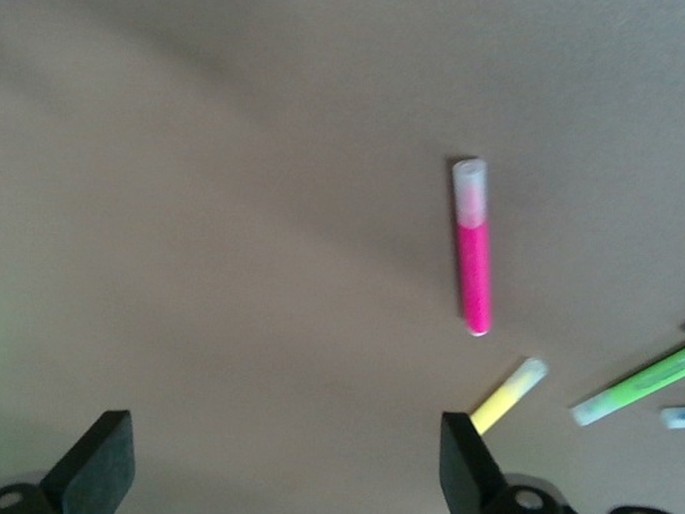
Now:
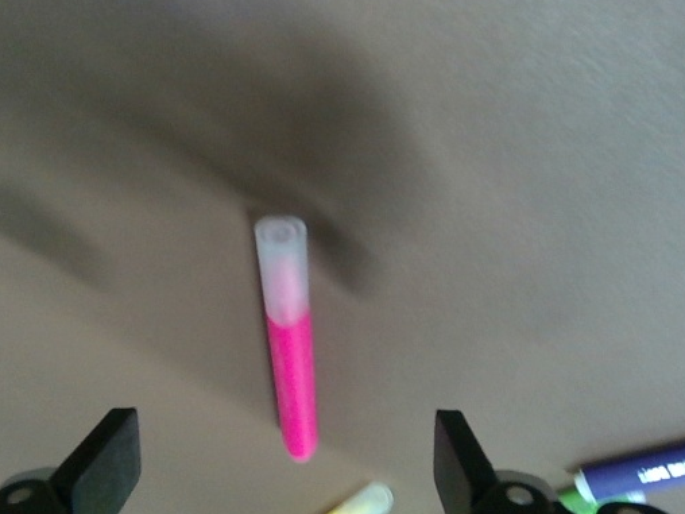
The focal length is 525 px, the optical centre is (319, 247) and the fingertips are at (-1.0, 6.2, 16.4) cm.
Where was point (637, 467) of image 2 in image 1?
out of view
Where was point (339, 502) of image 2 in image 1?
[504, 378]
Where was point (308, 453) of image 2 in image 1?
[485, 329]
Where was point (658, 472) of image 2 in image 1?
out of view
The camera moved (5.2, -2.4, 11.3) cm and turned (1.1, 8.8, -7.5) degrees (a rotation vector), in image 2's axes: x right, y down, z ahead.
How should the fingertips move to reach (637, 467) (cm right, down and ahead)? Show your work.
Same point in image 1: out of view, so can't triangulate
Depth by eye ≈ 23.9 cm
Right of the camera ≈ 14.7 cm
Down from the camera ≈ 10.2 cm
Offset = (right, down, depth) - fingertips = (14.7, 10.2, 23.9) - (-1.0, 6.2, 16.4) = (15.7, 4.0, 7.5) cm
Would the fingertips close on that exact spot? no
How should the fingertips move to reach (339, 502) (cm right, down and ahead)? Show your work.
Same point in image 1: (504, 378)
Lens distortion: small
Corrected for the turn = (504, 378) rotated by (-1.1, -8.8, 7.5) degrees = (400, 401)
Parallax in y = 401 - 502 = -101 px
Pixels from centre = 401 - 247 = 154 px
Depth = (focal length × move down - pixels from centre × move ahead) / parallax = (525 × (-2.4) - 154 × 11.3) / (-101) = (-1260 - 1740.2) / (-101) = -3000.2 / (-101) = 29.7 cm
Right of the camera ≈ 1.1 cm
Down from the camera ≈ 14.6 cm
Offset = (right, down, depth) - fingertips = (1.1, 14.6, 29.7) - (-1.0, 6.2, 16.4) = (2.1, 8.4, 13.3) cm
Would the fingertips close on that exact spot? no
